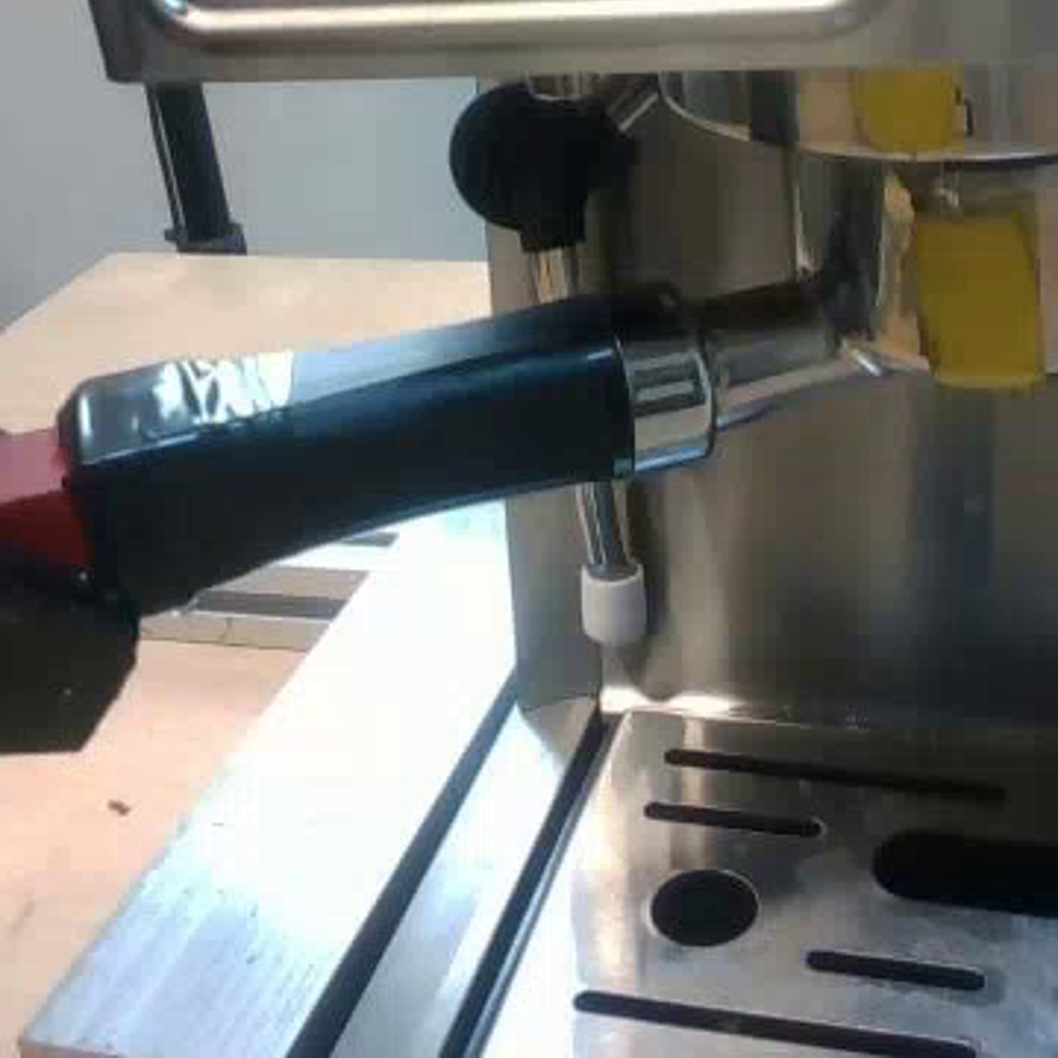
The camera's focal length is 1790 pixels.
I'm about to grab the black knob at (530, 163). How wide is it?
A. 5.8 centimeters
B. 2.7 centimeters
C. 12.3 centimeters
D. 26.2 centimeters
B
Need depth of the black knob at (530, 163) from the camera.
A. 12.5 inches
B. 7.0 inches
A
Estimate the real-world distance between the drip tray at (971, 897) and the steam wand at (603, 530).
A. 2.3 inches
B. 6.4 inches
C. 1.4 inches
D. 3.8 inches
D
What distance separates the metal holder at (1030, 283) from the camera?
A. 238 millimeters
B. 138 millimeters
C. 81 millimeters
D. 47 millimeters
A
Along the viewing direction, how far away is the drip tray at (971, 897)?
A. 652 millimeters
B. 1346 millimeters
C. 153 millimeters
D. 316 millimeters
D
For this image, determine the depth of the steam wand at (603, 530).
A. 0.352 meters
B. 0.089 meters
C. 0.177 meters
A
